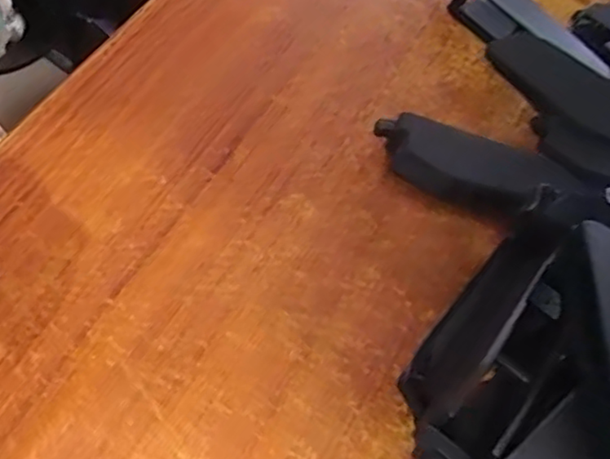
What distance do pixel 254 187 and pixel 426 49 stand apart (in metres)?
0.096

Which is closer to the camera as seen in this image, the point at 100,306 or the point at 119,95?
the point at 100,306

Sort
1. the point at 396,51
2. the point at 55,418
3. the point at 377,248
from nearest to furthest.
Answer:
the point at 55,418
the point at 377,248
the point at 396,51

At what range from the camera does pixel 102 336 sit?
0.614 feet

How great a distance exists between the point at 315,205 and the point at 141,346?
0.072m

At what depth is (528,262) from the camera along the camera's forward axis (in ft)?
0.650

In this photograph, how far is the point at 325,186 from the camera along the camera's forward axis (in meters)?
0.220

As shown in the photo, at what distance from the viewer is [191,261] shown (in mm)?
201

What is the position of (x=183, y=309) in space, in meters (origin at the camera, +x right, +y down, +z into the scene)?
(-0.036, 0.024, 0.194)

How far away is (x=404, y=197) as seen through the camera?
223mm

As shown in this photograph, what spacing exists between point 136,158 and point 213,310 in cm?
5.9

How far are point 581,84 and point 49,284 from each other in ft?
0.623

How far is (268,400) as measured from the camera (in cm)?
18.8

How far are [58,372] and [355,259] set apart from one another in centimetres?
9.5

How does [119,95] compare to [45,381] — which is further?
[119,95]

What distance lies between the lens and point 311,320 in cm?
19.9

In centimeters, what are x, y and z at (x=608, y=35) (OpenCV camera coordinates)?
(12.1, -7.7, 25.5)

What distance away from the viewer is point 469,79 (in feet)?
0.823

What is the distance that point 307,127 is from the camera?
229mm

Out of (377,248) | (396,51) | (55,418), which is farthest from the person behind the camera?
(396,51)

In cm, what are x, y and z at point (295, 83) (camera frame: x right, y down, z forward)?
(-0.4, -5.5, 23.7)

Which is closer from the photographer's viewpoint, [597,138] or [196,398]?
[196,398]

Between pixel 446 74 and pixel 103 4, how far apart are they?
446 millimetres
